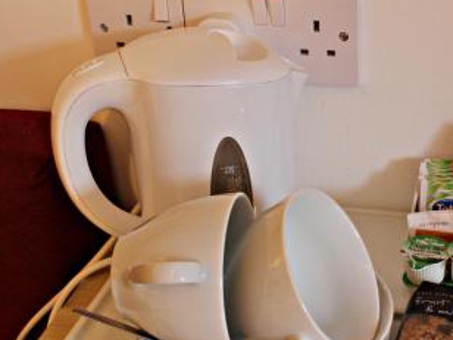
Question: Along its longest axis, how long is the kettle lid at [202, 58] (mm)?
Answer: 120 mm.

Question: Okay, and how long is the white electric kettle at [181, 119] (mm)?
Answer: 172 mm.

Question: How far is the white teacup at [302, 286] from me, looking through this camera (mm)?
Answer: 774 mm.

